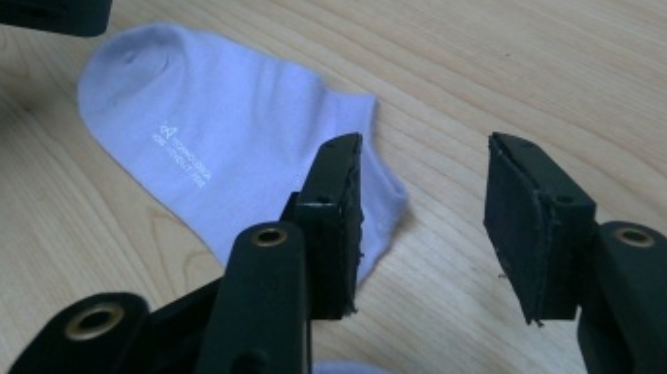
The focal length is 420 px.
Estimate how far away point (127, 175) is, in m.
0.19
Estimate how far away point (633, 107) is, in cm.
16.7
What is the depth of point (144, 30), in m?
0.22
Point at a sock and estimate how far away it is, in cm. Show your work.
Pixel: (210, 117)
Opposite edges: (203, 239), (275, 59)
Size in pixels = √((275 − 203)² + (239 − 59)²) = 194 px
True size ≈ 8.3 cm
Depth = focal length × true size / size in pixels = 420 × 8.3 / 194 = 18.0 cm
